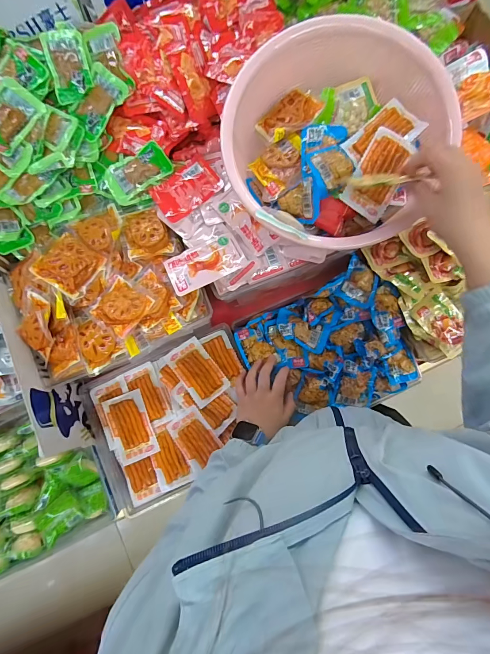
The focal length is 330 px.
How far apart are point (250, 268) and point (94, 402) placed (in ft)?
1.261

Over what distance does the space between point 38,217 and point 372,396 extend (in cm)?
66.2

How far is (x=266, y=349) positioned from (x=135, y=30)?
0.570 m

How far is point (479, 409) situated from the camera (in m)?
0.385

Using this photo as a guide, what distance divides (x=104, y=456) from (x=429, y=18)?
95.0 centimetres

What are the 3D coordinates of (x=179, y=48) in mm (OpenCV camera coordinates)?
(-105, -445, 527)

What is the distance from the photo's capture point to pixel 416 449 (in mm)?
285

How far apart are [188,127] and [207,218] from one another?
0.519 feet

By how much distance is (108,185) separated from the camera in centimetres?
56.1

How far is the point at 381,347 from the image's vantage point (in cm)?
61.0

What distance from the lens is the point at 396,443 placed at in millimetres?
305

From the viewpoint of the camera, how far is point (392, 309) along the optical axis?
0.609 metres

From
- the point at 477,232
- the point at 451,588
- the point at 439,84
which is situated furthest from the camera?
the point at 439,84

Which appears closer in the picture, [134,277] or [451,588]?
[451,588]

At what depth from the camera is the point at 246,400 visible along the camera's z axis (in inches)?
22.96

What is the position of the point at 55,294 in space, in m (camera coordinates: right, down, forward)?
(-0.299, -0.051, 0.521)

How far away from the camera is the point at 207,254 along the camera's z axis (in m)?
0.556

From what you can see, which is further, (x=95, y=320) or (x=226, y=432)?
(x=226, y=432)

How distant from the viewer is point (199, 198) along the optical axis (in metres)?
0.578

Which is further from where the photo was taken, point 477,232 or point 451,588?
point 477,232

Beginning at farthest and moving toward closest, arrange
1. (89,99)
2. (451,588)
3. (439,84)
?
(89,99) → (439,84) → (451,588)

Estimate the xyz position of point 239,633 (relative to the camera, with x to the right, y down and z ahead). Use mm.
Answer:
(-3, 180, 195)

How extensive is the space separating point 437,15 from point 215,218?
501 millimetres
